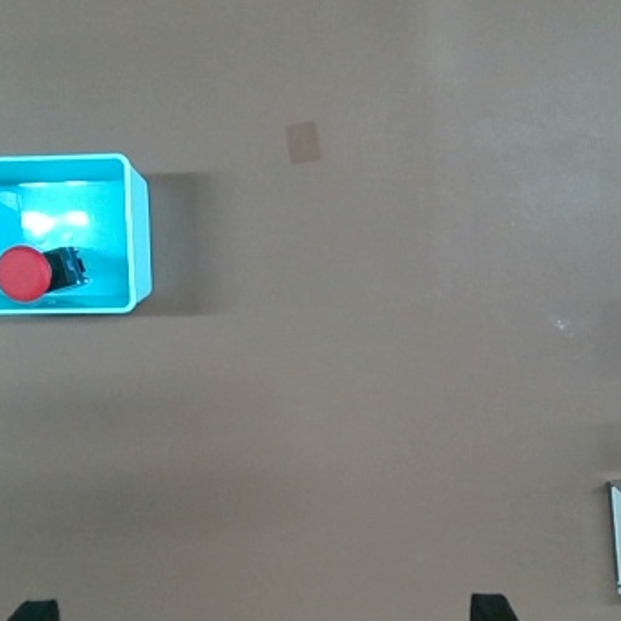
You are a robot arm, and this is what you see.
Would the red button make it through a 1.6cm-wide passage?
(A) No
(B) Yes
A
